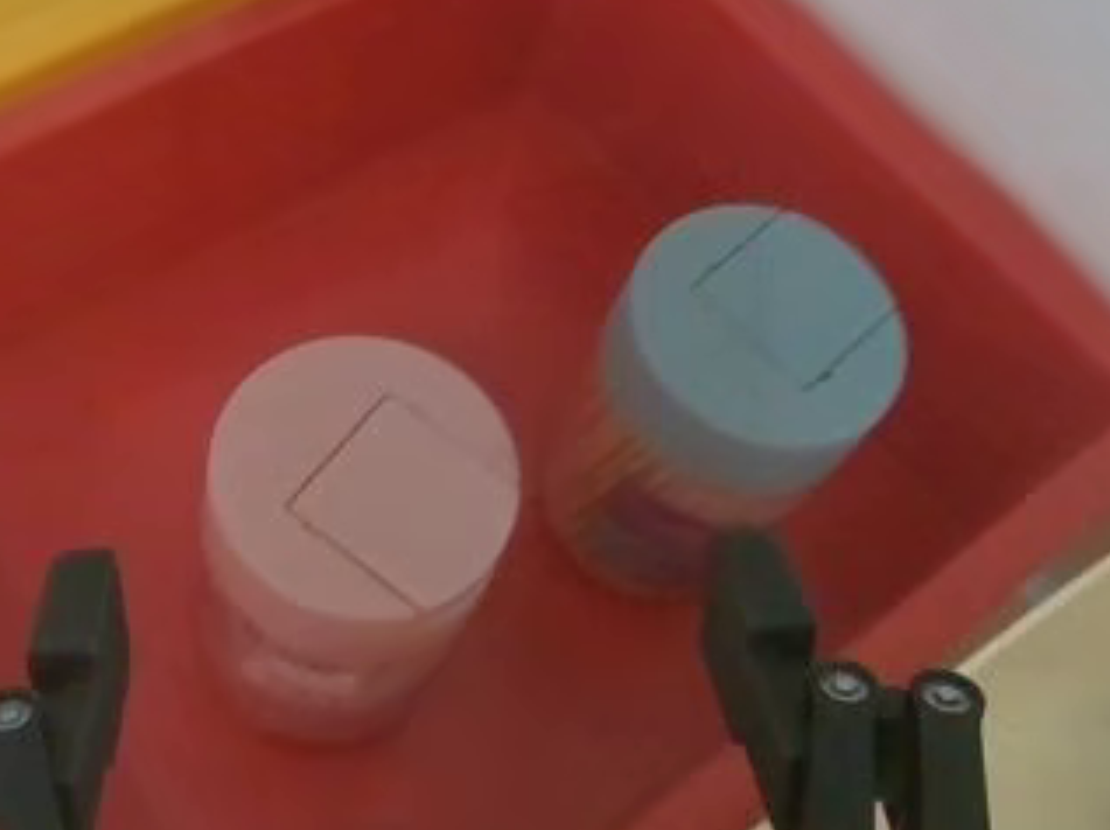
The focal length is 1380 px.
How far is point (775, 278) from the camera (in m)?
0.239
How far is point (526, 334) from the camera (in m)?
0.324
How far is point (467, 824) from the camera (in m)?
0.268
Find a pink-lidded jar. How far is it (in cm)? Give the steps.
Position in the image: (358, 464)
Opposite edges: (204, 539), (509, 539)
Span in the image = 509 − 204 = 305 px
Actual span ≈ 4.7 cm
Depth = focal length × actual span / span in the image = 1380 × 4.7 / 305 = 21.3 cm
